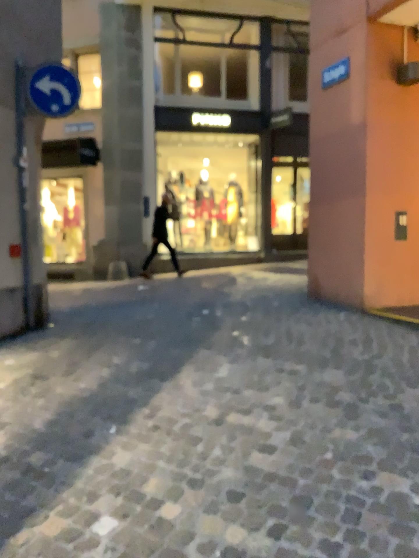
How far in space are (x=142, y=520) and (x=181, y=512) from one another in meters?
0.16

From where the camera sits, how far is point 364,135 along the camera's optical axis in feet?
15.3

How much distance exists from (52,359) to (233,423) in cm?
192

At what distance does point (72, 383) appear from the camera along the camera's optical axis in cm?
335

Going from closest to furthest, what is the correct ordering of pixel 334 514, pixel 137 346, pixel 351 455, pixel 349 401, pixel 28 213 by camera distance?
pixel 334 514
pixel 351 455
pixel 349 401
pixel 137 346
pixel 28 213

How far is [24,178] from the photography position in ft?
15.4

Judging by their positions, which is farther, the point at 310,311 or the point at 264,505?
the point at 310,311

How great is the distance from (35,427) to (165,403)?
2.54 ft

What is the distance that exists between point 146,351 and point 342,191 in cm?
264

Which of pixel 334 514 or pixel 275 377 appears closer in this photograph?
pixel 334 514

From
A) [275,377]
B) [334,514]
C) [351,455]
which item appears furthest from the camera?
[275,377]

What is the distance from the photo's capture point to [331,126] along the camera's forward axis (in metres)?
4.98

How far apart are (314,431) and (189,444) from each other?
0.65 meters

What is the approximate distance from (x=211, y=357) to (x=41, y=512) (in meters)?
1.89

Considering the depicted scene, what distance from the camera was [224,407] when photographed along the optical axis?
2.81 metres

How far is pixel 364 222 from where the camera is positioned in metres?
4.77

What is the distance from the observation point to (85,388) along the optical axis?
10.7 feet

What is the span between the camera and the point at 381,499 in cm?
189

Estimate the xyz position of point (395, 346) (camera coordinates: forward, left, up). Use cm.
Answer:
(367, -146, -58)

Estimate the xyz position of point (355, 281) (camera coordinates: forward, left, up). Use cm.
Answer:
(484, -152, -9)

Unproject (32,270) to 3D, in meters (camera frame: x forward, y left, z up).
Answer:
(4.82, 1.81, 0.03)

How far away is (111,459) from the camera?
7.62 ft

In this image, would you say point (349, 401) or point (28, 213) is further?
point (28, 213)
